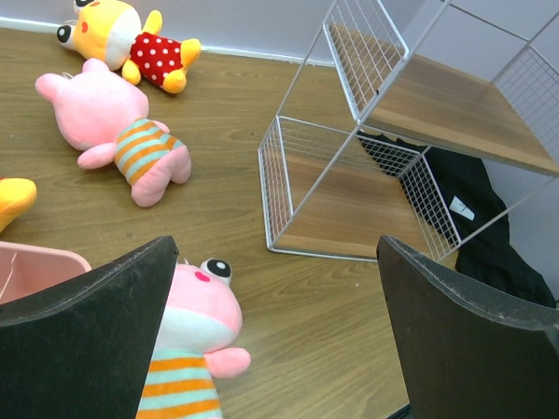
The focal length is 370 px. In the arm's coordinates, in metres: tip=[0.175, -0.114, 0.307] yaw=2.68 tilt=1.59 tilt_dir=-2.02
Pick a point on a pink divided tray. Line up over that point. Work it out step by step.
Pink divided tray: at (22, 270)
Going straight down, the gripper lands at: (174, 385)
Gap right in the picture ≈ -0.150 m
Gap up in the picture ≈ 0.082 m
Picture right, in the arm's axes = (cos(yaw), sin(yaw)) = (cos(2.68), sin(2.68)) = (-0.895, 0.445)
Picture up, in the arm's axes = (-sin(yaw), cos(yaw)) = (-0.445, -0.895)
Move = gap right × picture right + gap up × picture up = -0.150 × (-0.895, 0.445) + 0.082 × (-0.445, -0.895) = (0.098, -0.140) m
Target = tip + move = (0.175, -0.114) + (0.098, -0.140) = (0.273, -0.254) m
Length of the move = √(0.098² + (-0.140)²) = 0.171 m
Already lined up (within 0.02 m)? 0.171 ≥ 0.02, so no
